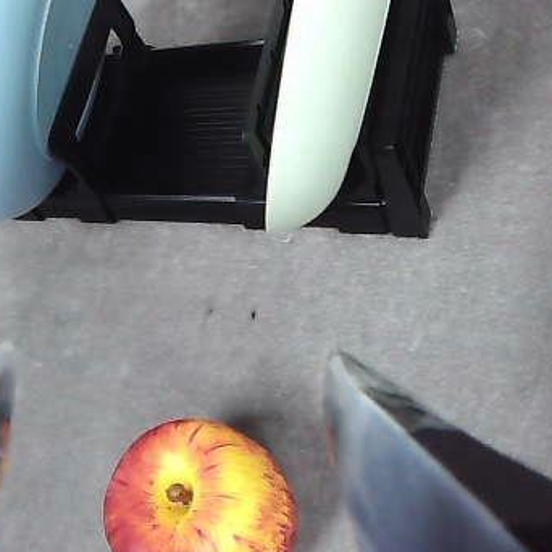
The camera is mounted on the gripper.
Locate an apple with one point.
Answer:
column 199, row 499
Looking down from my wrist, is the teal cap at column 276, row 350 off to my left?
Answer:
can't see any teal cap
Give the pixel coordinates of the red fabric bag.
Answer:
not visible
